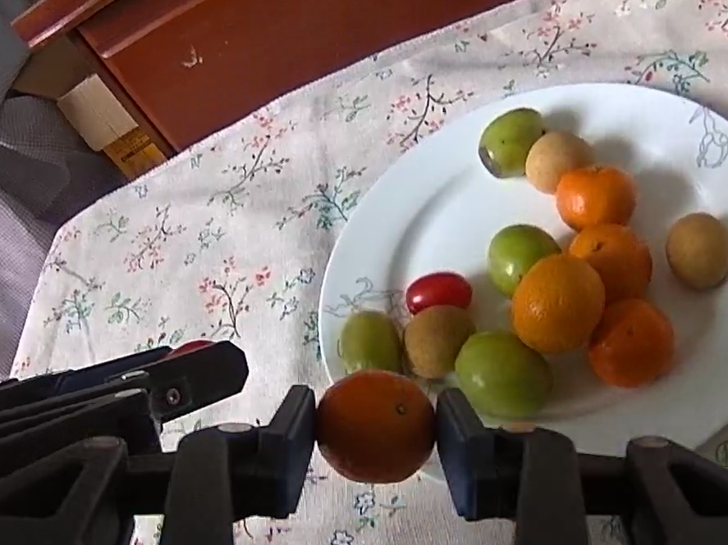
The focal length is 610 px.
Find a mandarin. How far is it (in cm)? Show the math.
Pixel: (375, 426)
Edges: (375, 371), (375, 483)
Size in the image = 483 - 371 = 112 px
Physical size ~ 2.5 cm
Depth = focal length * physical size / size in the image = 610 * 2.5 / 112 = 13.6 cm
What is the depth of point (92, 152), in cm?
60.5
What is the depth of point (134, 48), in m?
0.380
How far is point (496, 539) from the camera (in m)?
0.189
